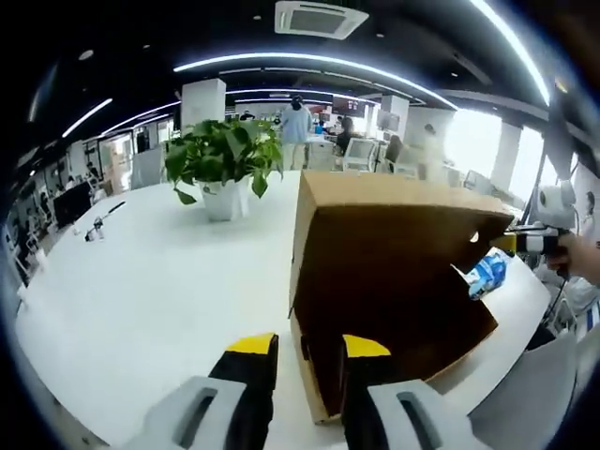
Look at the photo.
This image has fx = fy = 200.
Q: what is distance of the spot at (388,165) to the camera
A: 289.7 centimetres or so.
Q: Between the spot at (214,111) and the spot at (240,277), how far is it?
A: Just about 544.6 centimetres.
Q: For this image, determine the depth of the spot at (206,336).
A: I'd estimate 25.5 centimetres.
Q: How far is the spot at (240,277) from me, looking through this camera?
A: The spot at (240,277) sits about 36.7 centimetres away.
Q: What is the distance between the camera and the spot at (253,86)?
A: I'd say 440.0 centimetres.
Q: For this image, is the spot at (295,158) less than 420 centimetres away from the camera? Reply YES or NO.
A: YES
